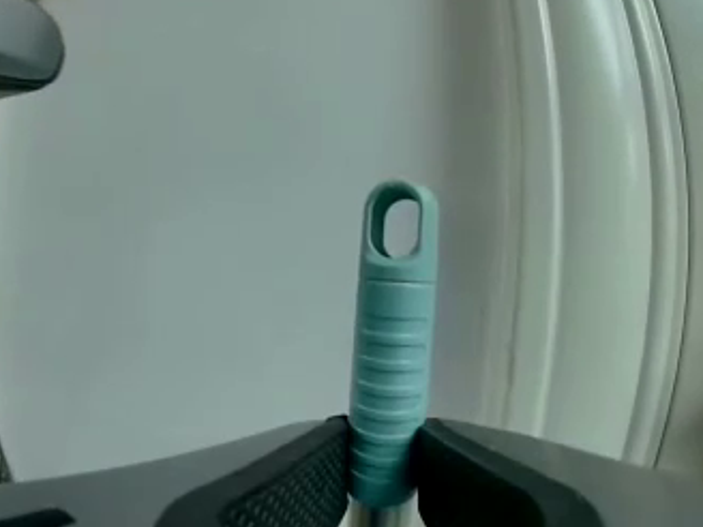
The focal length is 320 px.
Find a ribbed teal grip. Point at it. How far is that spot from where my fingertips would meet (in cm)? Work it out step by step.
Where the fingertips would meet: at (358, 406), depth: about 10.7 cm
Ribbed teal grip: at (397, 294), depth: about 9.5 cm
Forward = object depth - fingertip depth = 9.5 - 10.7 = -1.2 cm
Right of the fingertips: about 1.3 cm
Down from the fingertips: about -4.1 cm
Total distance = sqrt(forward^2 + right^2 + down^2) = sqrt((-1.2)^2 + 1.3^2 + (-4.1)^2) = 4.5 cm
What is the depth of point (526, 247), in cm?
15.8
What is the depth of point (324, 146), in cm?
23.1
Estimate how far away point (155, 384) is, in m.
0.295
